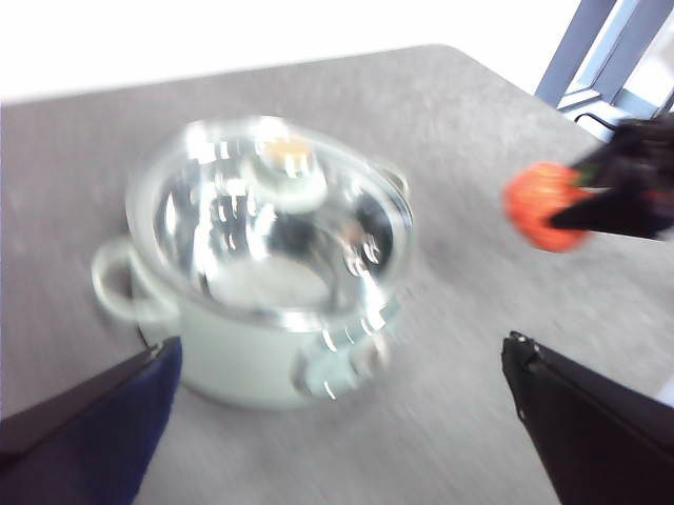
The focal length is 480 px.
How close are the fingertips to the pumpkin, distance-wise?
34 cm

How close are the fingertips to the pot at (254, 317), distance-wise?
20 cm

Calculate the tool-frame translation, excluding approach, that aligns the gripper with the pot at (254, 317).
6 cm to the left; 8 cm down

